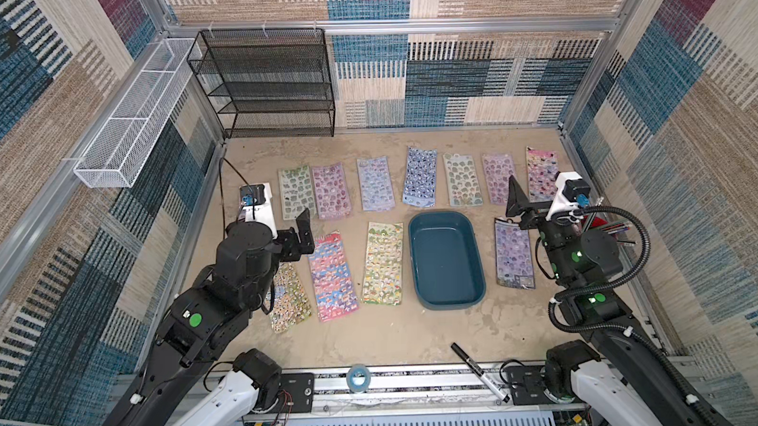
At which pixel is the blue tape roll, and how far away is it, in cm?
(358, 377), 78.0 cm
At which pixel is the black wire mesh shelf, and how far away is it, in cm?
(258, 81), 112.0 cm
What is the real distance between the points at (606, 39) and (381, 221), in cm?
80.4
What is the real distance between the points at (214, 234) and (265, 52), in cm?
53.0
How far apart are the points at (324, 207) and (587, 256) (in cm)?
68.2
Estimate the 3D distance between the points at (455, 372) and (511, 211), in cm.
39.0
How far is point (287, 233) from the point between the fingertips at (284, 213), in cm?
11.1
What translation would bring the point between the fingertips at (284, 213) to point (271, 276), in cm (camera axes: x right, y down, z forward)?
1.9, 7.5, -14.6
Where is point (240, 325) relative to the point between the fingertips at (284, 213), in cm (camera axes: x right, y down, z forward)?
-0.1, 11.8, -21.4
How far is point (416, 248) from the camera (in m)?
0.948
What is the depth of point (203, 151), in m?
1.172
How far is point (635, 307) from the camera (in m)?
0.870
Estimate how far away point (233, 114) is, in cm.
117.4
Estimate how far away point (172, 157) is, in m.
0.991
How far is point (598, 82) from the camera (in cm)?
109.3
